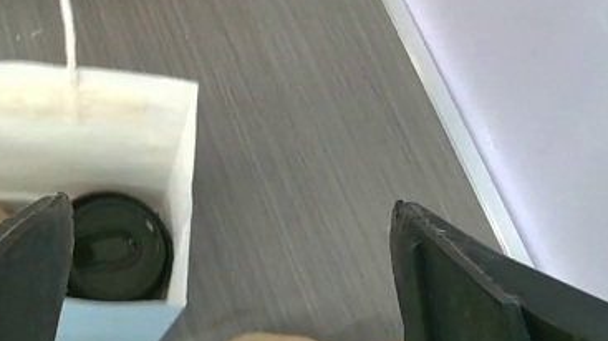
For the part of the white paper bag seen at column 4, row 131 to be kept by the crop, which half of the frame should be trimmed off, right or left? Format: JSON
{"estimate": "right"}
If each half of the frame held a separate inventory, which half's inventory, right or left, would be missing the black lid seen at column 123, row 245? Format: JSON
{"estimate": "right"}
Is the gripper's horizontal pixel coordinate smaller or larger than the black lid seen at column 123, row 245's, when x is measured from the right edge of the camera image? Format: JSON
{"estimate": "smaller"}
